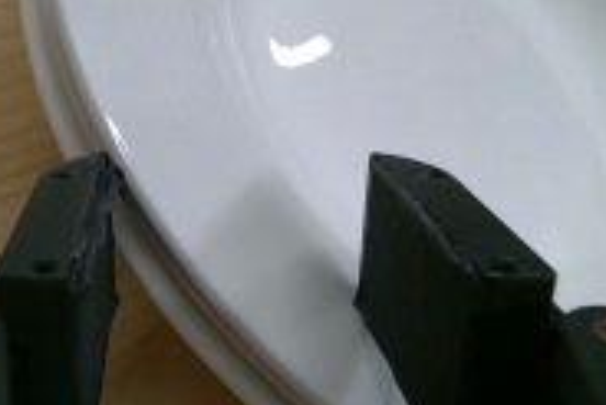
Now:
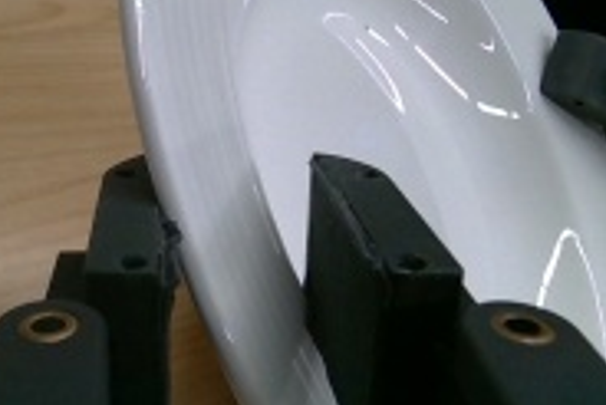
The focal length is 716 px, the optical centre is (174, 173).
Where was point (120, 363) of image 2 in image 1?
on the gripper
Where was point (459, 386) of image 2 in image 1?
on the gripper
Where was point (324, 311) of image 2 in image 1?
on the gripper
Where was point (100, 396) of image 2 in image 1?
on the gripper
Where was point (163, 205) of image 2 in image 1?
on the gripper
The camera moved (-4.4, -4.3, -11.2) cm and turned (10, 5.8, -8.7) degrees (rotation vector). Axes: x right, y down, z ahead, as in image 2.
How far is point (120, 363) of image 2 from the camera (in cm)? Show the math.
Match in image 1: it moves with the camera, so can't triangulate
Depth by eye ≈ 7.6 cm
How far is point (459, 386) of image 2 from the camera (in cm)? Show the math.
Match in image 1: it moves with the camera, so can't triangulate
Depth by eye ≈ 7.1 cm
